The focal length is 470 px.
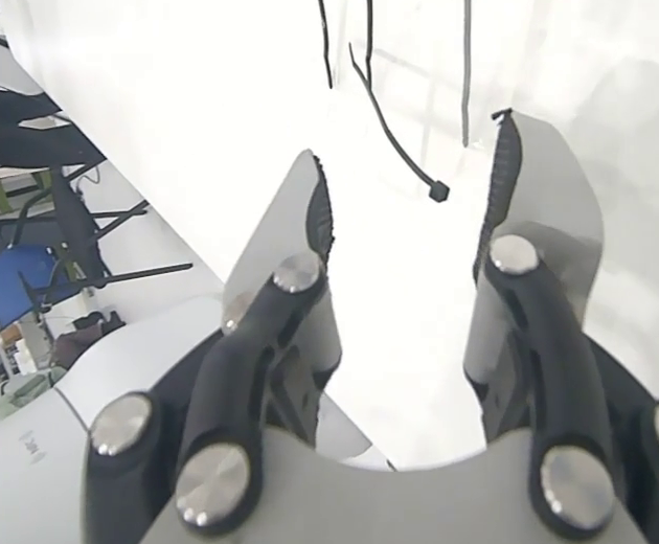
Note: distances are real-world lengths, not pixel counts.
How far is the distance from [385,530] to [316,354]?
1.38 inches

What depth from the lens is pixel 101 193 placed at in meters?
3.086

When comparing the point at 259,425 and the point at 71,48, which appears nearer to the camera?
the point at 259,425

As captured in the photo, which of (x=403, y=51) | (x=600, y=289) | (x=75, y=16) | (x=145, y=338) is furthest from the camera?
(x=145, y=338)

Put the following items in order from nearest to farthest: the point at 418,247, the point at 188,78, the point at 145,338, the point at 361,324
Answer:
the point at 418,247 < the point at 361,324 < the point at 188,78 < the point at 145,338

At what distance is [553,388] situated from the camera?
2.66 inches

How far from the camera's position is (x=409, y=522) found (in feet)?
0.204

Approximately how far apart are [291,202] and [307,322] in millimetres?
34

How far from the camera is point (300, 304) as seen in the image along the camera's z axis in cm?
8.8

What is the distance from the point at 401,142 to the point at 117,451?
144 millimetres

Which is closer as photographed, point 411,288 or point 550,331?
point 550,331

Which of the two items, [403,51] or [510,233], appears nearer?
[510,233]

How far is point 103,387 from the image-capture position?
0.582 meters

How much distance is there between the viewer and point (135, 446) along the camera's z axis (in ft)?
0.259

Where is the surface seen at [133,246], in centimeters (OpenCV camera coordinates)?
(-111.4, -20.2, 313.3)

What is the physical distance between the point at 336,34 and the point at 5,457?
0.529 metres

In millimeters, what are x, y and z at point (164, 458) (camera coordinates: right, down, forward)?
(-21, 24, 80)

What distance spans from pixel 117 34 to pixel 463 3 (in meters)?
0.368

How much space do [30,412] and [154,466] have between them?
23.22 inches

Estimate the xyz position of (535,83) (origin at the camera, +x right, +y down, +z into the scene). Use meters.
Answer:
(0.063, -0.057, 0.126)

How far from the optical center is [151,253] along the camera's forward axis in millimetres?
2947

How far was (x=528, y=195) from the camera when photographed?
93 mm

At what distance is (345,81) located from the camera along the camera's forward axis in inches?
7.92
